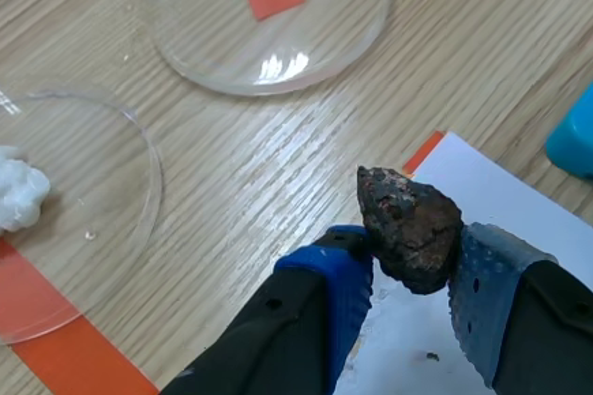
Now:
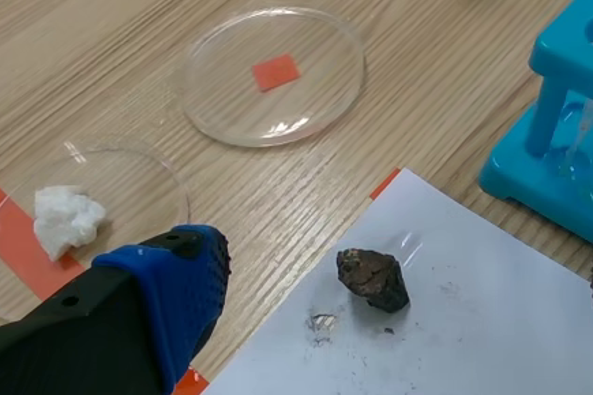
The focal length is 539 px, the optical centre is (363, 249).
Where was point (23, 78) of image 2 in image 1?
out of view
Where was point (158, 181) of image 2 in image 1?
[122, 141]
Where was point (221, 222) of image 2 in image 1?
[206, 199]
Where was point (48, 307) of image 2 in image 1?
on the gripper
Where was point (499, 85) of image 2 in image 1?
[569, 18]
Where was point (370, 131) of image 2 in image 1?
[400, 77]
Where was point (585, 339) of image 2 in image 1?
out of view
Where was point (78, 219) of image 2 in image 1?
[12, 195]
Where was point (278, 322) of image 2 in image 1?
hidden
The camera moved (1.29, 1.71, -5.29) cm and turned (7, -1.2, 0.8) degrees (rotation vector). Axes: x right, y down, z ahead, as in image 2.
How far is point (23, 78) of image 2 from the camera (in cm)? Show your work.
Same point in image 1: out of view, so can't triangulate
Estimated depth ≈ 27.9 cm
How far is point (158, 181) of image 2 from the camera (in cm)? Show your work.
Same point in image 1: (122, 141)
Lens distortion: small
Without the rotation = (122, 141) rotated by (-7, 1.2, -0.8) degrees = (138, 212)
Parallax in y = 212 − 181 = 31 px
Pixels from centre = 212 − 249 = -37 px
Depth = (focal length × move down − pixels from centre × move ahead) / parallax = (539 × 1.71 − (-37) × (-5.29)) / 31 = (921.69 − 195.73) / 31 = 725.96 / 31 = 23.4 cm
